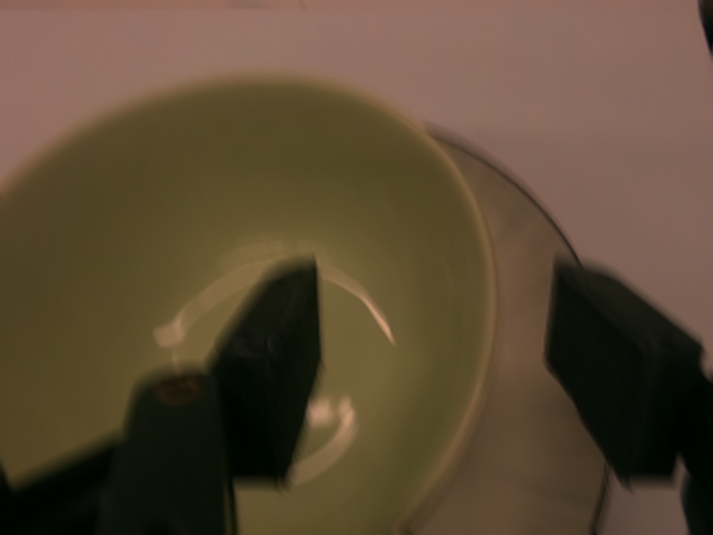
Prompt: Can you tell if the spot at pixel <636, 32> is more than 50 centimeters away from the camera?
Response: No

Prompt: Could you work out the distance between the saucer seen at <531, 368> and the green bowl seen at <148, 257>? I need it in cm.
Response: 11.5 centimeters

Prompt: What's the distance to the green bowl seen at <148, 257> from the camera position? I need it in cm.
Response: 14.7 centimeters

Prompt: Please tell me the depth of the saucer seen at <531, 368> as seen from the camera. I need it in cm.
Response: 13.3 centimeters

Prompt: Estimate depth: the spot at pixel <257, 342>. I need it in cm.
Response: 7.1 centimeters

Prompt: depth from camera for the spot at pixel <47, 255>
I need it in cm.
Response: 12.8 centimeters

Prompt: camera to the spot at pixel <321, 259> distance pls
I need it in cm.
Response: 15.6 centimeters

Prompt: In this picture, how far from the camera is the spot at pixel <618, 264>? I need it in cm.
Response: 15.7 centimeters

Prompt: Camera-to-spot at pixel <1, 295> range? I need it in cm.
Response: 12.0 centimeters

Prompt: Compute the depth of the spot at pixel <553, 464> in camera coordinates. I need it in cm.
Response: 12.0 centimeters

